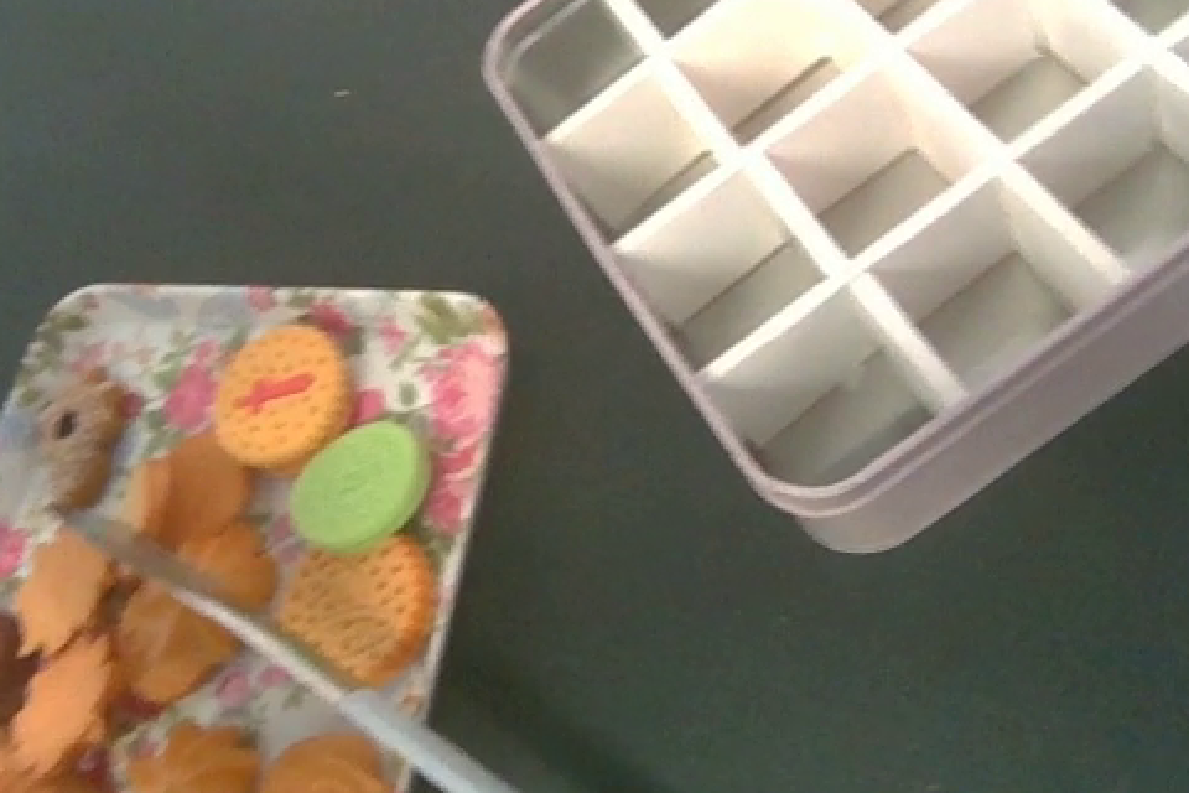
If the fingers spread to 2cm, is the orange cookie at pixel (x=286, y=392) too wide for them?
a. Yes
b. No
Answer: a
Does the orange cookie need moving right or left to be centred horizontally in the frame?
a. left
b. right
Answer: b
Camera directions only: what left/right, up/down and forward/back move takes the orange cookie at pixel (x=286, y=392) to the flower-patterned tray at pixel (x=154, y=333)?
a. 6.7cm to the left, 1.7cm up, 5.0cm forward
b. 6.7cm to the right, 1.7cm up, 5.0cm forward
Answer: a
